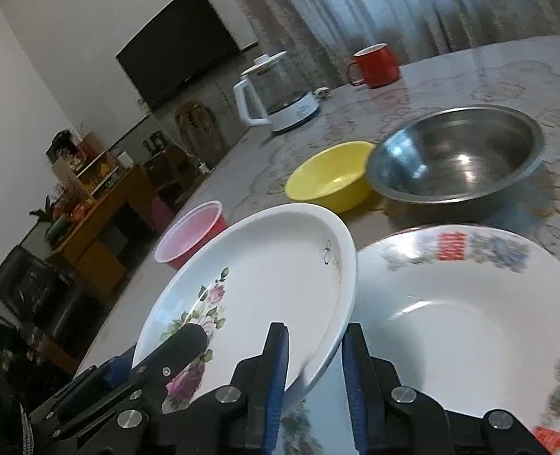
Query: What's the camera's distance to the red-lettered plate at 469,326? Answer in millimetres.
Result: 176 millimetres.
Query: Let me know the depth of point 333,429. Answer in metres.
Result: 0.152 metres.
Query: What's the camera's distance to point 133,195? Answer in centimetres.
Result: 286.4 centimetres.
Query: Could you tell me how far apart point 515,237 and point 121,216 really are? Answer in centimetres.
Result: 330.3 centimetres.
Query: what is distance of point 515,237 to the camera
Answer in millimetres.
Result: 167 millimetres.
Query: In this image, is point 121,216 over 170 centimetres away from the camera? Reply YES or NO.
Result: YES.
